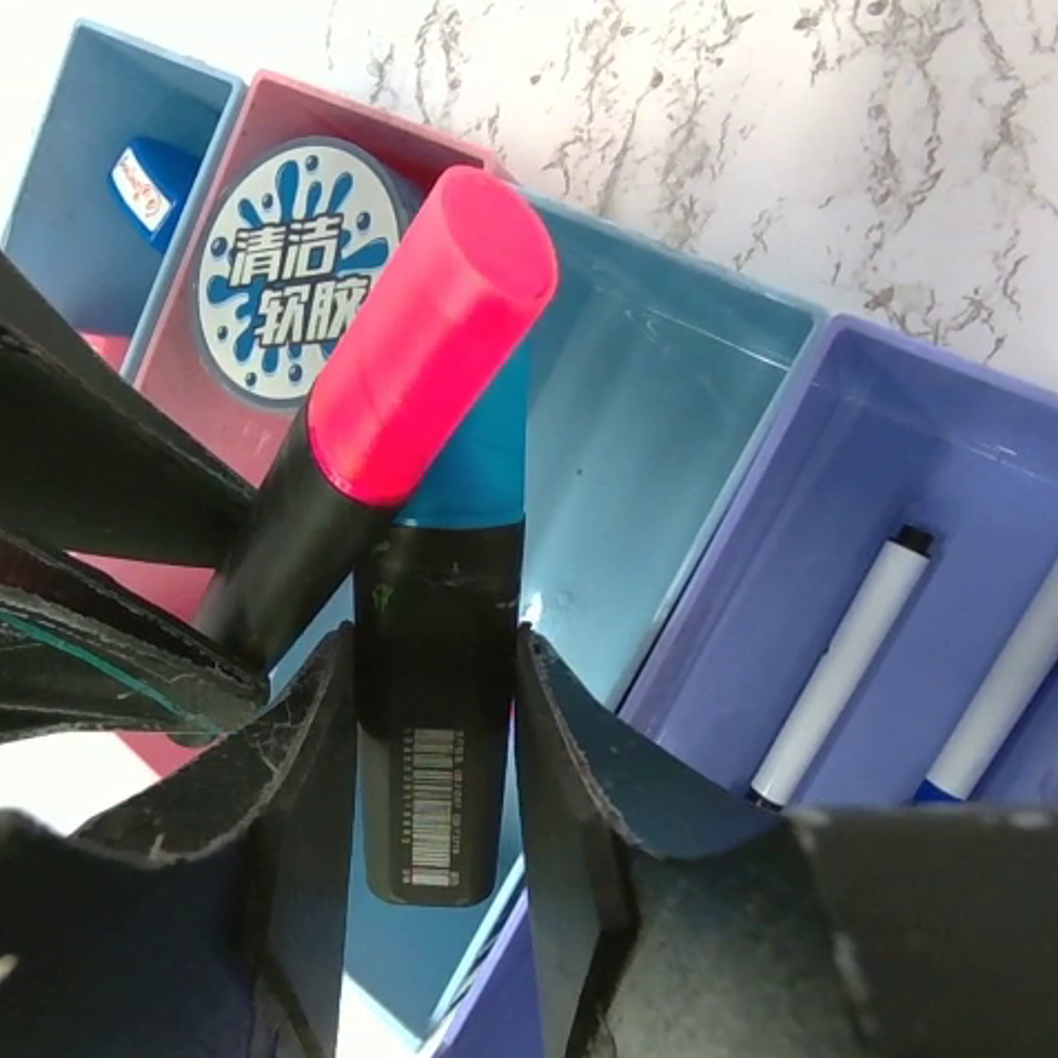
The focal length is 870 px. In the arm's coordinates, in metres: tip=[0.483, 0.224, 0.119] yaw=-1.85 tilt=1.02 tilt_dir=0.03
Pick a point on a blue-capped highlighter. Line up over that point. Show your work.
Blue-capped highlighter: at (453, 577)
Going straight down, the gripper lands at: (439, 655)
Gap right in the picture ≈ 0.013 m
Gap up in the picture ≈ 0.013 m
Picture right, in the arm's axes = (cos(yaw), sin(yaw)) = (cos(-1.85), sin(-1.85)) = (-0.276, -0.961)
Picture up, in the arm's axes = (-sin(yaw), cos(yaw)) = (0.961, -0.276)
Move = gap right × picture right + gap up × picture up = 0.013 × (-0.276, -0.961) + 0.013 × (0.961, -0.276) = (0.009, -0.016) m
Target = tip + move = (0.483, 0.224) + (0.009, -0.016) = (0.492, 0.208) m
Length of the move = √(0.009² + (-0.016)²) = 0.018 m
Lined up already (within 0.02 m)? 0.018 < 0.02, so yes
